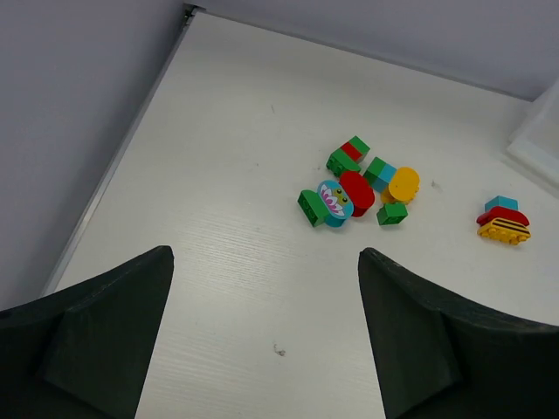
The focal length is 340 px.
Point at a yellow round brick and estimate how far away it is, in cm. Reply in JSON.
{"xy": [404, 183], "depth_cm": 50.1}
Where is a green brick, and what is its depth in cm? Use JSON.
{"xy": [393, 213], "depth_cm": 47.8}
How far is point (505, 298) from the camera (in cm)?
47.8
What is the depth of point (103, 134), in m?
0.515
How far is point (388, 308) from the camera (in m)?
0.109
